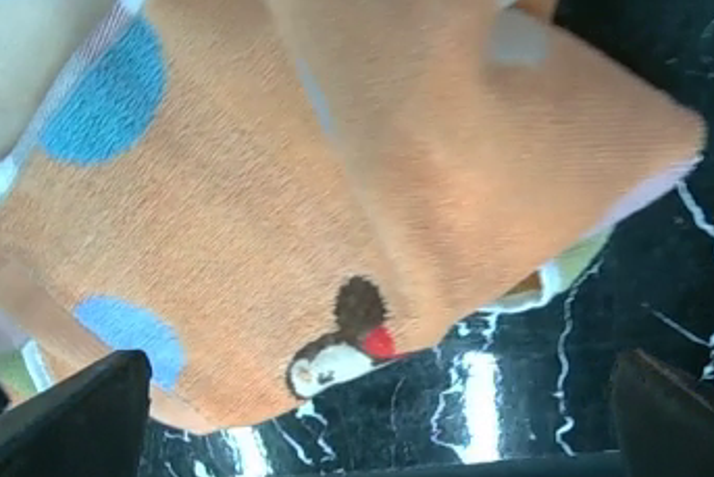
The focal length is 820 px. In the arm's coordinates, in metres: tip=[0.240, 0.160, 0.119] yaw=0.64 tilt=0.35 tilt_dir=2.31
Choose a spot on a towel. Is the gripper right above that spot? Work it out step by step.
Towel: at (257, 163)
Where the gripper would land: (390, 191)
Gap right in the image: about -0.037 m
Gap up in the image: about 0.004 m
Image right, in the arm's axes = (cos(yaw), sin(yaw)) = (cos(0.64), sin(0.64)) = (0.802, 0.597)
Image up, in the arm's axes = (-sin(yaw), cos(yaw)) = (-0.597, 0.802)
Move = gap right * image right + gap up * image up = -0.037 * (0.802, 0.597) + 0.004 * (-0.597, 0.802) = (-0.032, -0.019) m
Target = tip + move = (0.240, 0.160) + (-0.032, -0.019) = (0.208, 0.141) m
Length of the move = sqrt((-0.032)^2 + (-0.019)^2) = 0.037 m
Lined up (within 0.02 m)? 0.037 >= 0.02, so no
